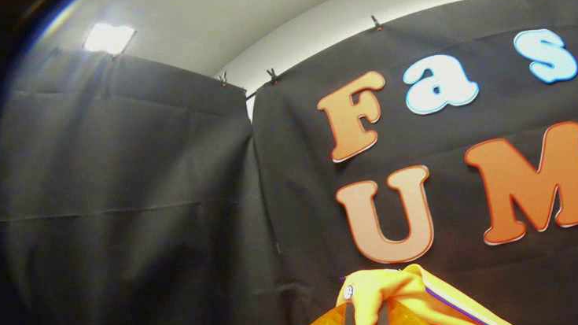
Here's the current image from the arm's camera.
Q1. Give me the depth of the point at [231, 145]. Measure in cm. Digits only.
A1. 92.0

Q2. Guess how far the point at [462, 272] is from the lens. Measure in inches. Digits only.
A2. 20.2

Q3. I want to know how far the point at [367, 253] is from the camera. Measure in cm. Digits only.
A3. 73.0

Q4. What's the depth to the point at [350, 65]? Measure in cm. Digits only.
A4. 93.3

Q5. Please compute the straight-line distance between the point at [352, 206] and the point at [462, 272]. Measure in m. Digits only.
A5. 0.427

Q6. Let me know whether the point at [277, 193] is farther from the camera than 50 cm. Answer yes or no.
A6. Yes

